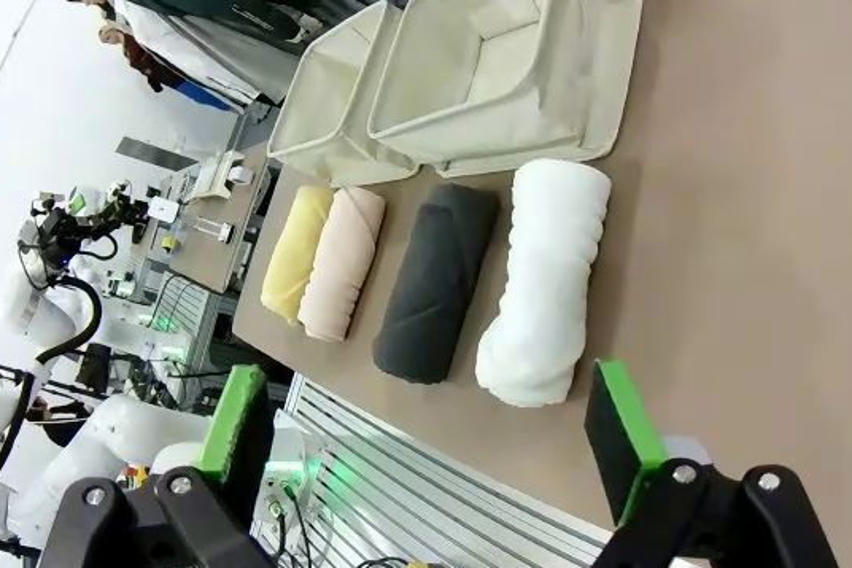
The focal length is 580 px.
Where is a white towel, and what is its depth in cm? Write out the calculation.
Location: (544, 277)
Endpoints: (518, 406), (570, 162)
Size in the image = sqrt((570 - 518)^2 + (406 - 162)^2) = 249 px
Actual size: about 20.8 cm
Depth = focal length * actual size / size in the image = 580 * 20.8 / 249 = 48.4 cm
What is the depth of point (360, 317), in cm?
78.6
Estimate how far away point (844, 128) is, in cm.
35.0
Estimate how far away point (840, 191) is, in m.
0.342
